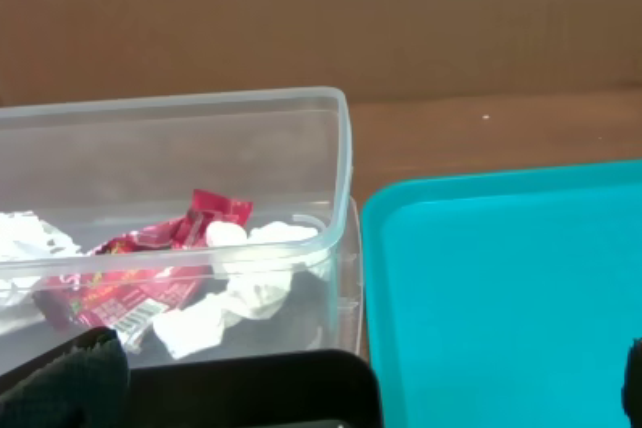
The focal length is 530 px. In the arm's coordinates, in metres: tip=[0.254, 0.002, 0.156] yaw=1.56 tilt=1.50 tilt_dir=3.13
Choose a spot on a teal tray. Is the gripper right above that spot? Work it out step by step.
Teal tray: at (534, 265)
Spot straight below the gripper: below the picture
Offset right in the picture ≈ 0.103 m
Offset up in the picture ≈ 0.212 m
Picture right, in the arm's axes = (cos(yaw), sin(yaw)) = (cos(1.56), sin(1.56)) = (0.011, 1.000)
Picture up, in the arm's axes = (-sin(yaw), cos(yaw)) = (-1.000, 0.011)
Move = offset right * picture right + offset up * picture up = 0.103 * (0.011, 1.000) + 0.212 * (-1.000, 0.011) = (-0.211, 0.105) m
Target = tip + move = (0.254, 0.002) + (-0.211, 0.105) = (0.043, 0.107) m
Length of the move = sqrt((-0.211)^2 + 0.105^2) = 0.236 m
Lined up (within 0.02 m)? 0.236 >= 0.02, so no
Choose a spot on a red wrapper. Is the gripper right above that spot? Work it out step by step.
Red wrapper: at (144, 296)
Spot straight below the gripper: below the picture
Offset right in the picture ≈ -0.135 m
Offset up in the picture ≈ 0.154 m
Picture right, in the arm's axes = (cos(yaw), sin(yaw)) = (cos(1.56), sin(1.56)) = (0.011, 1.000)
Picture up, in the arm's axes = (-sin(yaw), cos(yaw)) = (-1.000, 0.011)
Move = offset right * picture right + offset up * picture up = -0.135 * (0.011, 1.000) + 0.154 * (-1.000, 0.011) = (-0.155, -0.133) m
Target = tip + move = (0.254, 0.002) + (-0.155, -0.133) = (0.099, -0.131) m
Length of the move = sqrt((-0.155)^2 + (-0.133)^2) = 0.204 m
Lined up (within 0.02 m)? 0.204 >= 0.02, so no
